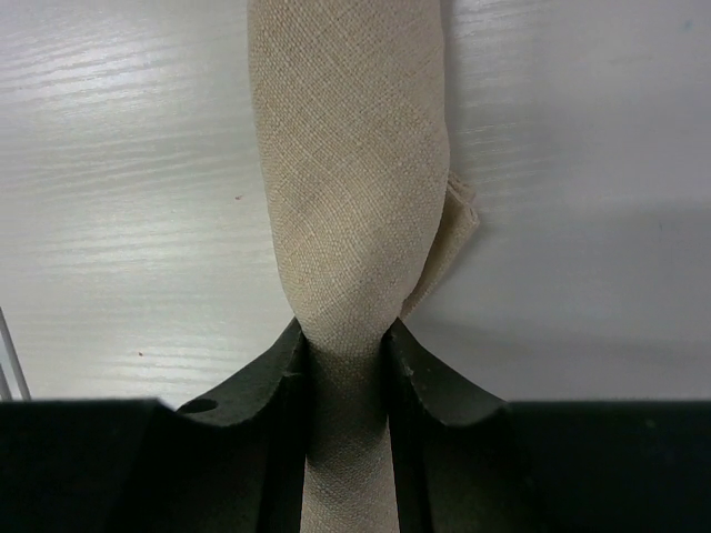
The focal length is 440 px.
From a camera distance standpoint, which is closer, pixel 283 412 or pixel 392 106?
pixel 283 412

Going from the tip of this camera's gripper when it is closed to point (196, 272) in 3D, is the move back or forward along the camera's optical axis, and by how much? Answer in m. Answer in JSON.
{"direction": "forward", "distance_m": 0.028}

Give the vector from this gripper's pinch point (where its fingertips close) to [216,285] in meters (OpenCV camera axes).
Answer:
(-0.054, -0.013, 0.026)

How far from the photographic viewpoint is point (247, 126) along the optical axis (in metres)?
0.150

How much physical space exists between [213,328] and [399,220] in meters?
0.107

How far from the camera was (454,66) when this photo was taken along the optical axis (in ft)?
0.402

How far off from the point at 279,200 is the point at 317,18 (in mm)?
46

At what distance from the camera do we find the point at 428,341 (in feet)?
0.490

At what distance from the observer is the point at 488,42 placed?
0.387 ft

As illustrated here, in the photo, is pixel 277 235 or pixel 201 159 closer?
pixel 277 235

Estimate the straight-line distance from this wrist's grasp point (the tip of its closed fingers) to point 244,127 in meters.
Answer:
0.078

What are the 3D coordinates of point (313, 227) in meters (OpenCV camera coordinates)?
(-0.010, -0.011, 0.114)

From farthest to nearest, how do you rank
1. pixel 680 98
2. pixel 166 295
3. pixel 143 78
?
pixel 166 295 > pixel 143 78 > pixel 680 98

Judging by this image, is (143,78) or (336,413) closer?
(336,413)

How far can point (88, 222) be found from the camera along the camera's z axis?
19.0cm

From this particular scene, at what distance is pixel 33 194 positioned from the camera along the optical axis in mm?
197

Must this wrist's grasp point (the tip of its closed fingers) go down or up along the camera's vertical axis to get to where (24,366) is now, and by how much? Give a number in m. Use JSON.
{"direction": "down", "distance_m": 0.034}

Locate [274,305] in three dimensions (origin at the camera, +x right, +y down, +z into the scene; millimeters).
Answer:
(-30, 15, 168)

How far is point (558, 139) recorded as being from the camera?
119 mm

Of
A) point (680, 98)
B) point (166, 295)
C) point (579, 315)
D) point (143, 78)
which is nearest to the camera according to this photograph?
point (680, 98)

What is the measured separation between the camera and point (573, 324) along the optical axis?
5.17 inches

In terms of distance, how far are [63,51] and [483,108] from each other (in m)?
0.162

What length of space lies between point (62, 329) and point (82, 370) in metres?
0.023

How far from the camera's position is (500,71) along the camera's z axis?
119 millimetres

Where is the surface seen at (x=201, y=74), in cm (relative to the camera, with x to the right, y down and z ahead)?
(-5.3, -6.7, 15.1)

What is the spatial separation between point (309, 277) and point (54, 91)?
0.146 meters

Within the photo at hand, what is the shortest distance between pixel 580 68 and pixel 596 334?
0.249ft
